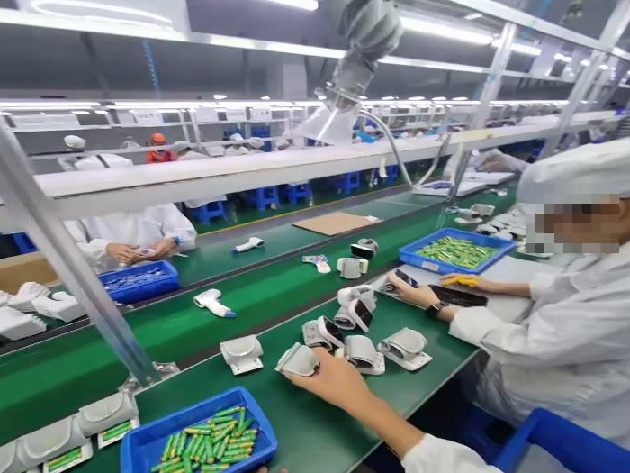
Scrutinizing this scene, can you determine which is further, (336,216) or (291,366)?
(336,216)

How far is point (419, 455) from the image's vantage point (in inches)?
12.74

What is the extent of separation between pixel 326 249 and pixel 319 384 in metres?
0.81

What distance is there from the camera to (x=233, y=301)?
31.03 inches

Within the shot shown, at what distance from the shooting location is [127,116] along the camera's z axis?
3645 millimetres

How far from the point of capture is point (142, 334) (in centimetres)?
64.2

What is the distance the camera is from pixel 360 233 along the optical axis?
4.626 feet

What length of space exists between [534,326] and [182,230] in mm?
1265

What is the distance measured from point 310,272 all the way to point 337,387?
1.977ft

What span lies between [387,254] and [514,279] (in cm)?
39.3

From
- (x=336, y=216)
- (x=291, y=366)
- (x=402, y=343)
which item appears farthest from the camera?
(x=336, y=216)

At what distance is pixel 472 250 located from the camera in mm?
1253

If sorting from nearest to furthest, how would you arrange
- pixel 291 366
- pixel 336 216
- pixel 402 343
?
pixel 291 366
pixel 402 343
pixel 336 216

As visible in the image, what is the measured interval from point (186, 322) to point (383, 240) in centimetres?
92.9

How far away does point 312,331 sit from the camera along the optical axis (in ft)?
2.02

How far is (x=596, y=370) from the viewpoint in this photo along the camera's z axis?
2.115 feet

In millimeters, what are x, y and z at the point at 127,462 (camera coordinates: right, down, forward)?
(-258, 417, 299)

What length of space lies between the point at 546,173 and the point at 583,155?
4.8 cm

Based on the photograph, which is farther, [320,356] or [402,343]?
[402,343]

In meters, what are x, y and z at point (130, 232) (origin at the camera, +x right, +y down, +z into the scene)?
(-0.818, -0.032, 1.160)

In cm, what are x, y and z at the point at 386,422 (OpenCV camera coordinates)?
(10.3, 34.8, 37.5)

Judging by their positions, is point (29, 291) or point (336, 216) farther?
point (336, 216)

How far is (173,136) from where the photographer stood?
13.651 ft
